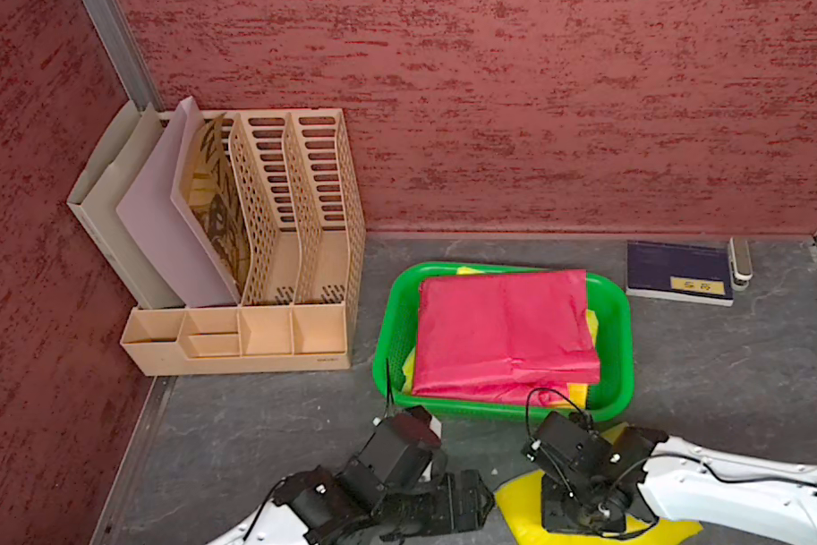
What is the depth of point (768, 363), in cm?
106.5
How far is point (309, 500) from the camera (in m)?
0.581
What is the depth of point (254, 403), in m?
1.011
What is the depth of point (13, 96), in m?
0.764
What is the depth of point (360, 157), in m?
1.118
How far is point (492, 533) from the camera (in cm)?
87.9
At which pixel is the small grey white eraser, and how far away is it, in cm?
(737, 279), 114.3 cm
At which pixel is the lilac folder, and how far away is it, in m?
(157, 214), 0.919 m
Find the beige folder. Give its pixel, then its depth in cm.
(95, 200), 85.5 cm
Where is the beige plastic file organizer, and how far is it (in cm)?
(293, 312), 100.5 cm
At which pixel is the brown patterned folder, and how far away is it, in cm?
(214, 190), 101.4 cm
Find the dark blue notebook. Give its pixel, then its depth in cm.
(671, 273), 116.0 cm
